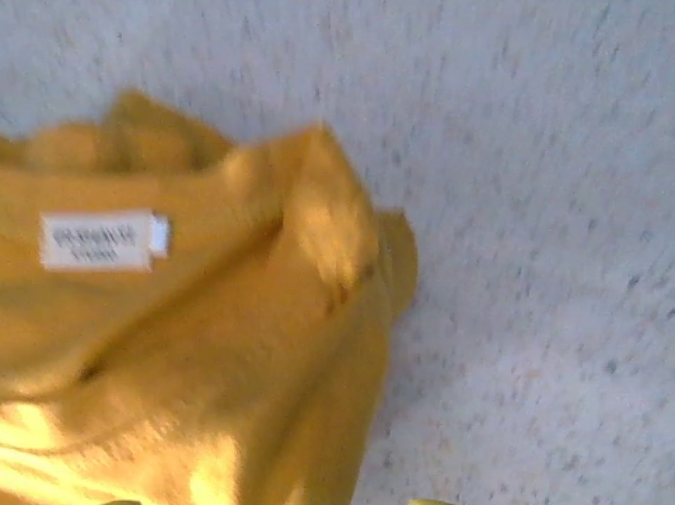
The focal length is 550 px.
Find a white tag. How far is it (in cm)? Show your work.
Pixel: (121, 241)
Opposite edges: (105, 214), (105, 269)
Size in the image = 269 - 214 = 55 px
Actual size ≈ 1.7 cm
Depth = focal length × actual size / size in the image = 550 × 1.7 / 55 = 17.0 cm
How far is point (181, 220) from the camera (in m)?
0.157
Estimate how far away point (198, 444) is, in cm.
13.9
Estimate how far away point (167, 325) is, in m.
0.150
